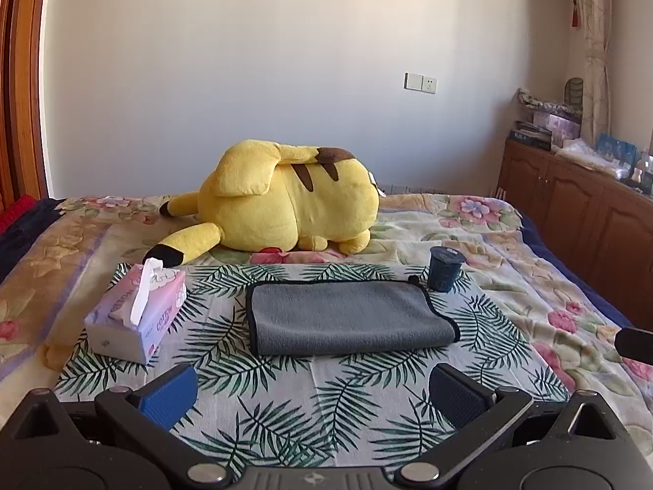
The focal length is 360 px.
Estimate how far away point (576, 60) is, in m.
1.396
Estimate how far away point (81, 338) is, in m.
0.425
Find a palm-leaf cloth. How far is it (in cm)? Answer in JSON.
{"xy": [313, 398], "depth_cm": 39.4}
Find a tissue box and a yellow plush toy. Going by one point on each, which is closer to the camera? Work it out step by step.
Tissue box: pixel (138, 311), depth ≈ 39.1 cm
Yellow plush toy: pixel (288, 202), depth ≈ 71.9 cm
Comparison: 39.1 < 71.9
Closer to the camera: tissue box
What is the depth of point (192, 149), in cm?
157.3
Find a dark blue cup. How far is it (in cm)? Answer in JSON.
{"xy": [445, 268], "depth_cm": 60.7}
